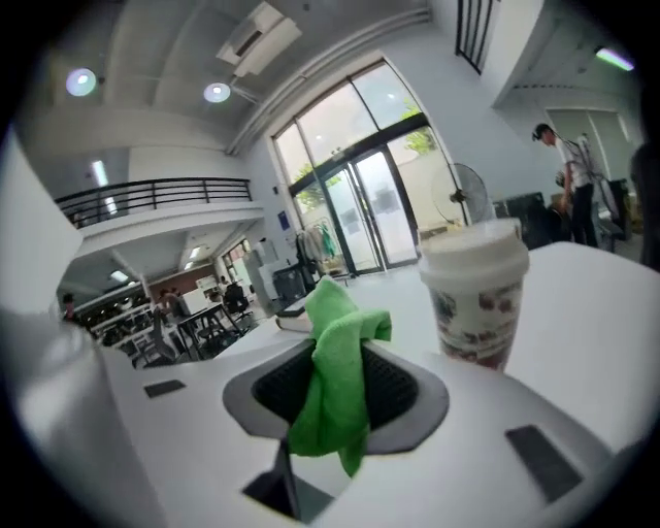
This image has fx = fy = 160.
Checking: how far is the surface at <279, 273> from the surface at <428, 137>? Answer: About 434.6 cm.
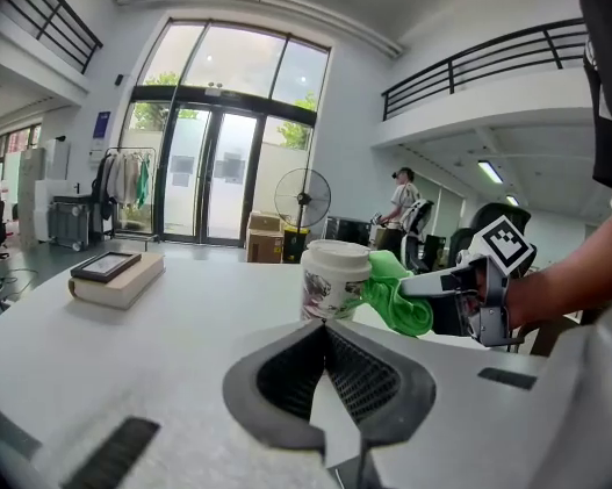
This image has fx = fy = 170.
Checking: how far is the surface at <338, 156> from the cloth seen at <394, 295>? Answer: About 327.9 cm.
